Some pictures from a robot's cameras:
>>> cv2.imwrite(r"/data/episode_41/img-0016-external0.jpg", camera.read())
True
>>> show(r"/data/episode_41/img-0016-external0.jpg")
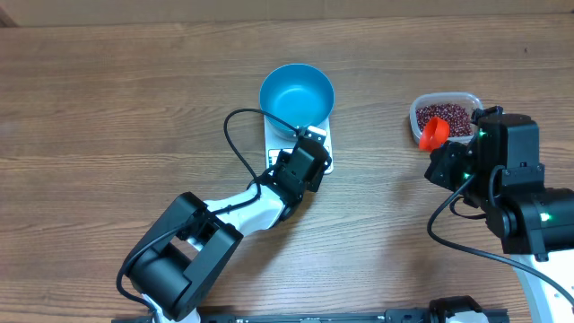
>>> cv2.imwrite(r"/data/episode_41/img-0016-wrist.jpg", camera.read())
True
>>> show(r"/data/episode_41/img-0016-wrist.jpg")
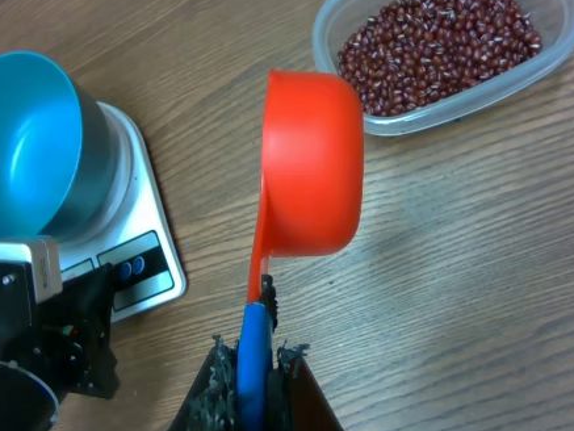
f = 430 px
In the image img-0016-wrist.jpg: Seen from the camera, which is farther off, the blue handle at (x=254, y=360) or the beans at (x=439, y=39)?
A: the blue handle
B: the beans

B

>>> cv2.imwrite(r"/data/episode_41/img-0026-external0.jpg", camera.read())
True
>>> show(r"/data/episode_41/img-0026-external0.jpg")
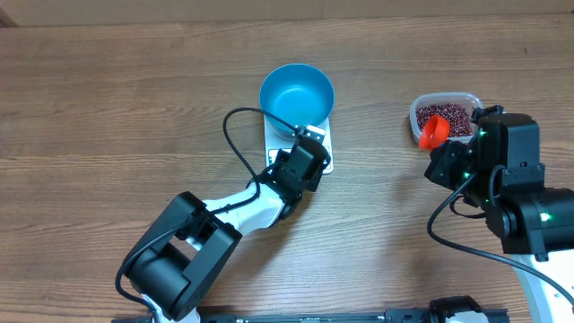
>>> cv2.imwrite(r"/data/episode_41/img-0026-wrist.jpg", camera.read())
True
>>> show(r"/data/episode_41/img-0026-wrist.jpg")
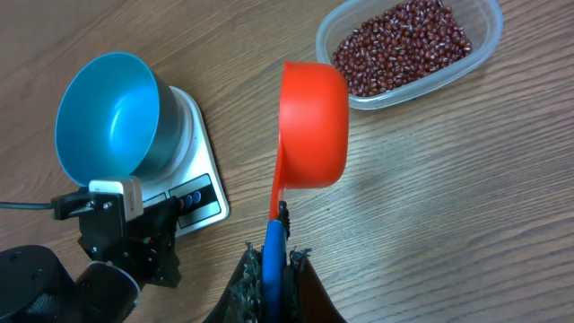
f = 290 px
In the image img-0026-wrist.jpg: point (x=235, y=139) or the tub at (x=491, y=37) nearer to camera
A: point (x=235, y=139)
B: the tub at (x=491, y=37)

B

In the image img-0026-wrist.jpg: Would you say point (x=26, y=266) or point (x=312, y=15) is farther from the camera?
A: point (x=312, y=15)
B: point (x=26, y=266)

A

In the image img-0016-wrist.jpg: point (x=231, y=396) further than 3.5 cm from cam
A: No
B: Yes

B

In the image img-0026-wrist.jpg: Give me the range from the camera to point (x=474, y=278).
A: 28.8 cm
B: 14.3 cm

A

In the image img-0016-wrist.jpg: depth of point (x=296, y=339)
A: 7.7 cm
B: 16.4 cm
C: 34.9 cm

C

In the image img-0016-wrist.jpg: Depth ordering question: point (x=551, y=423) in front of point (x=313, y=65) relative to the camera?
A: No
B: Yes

B

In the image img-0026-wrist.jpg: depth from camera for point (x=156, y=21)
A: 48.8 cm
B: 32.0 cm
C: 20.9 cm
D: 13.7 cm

A

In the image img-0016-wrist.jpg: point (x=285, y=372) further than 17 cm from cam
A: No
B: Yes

A

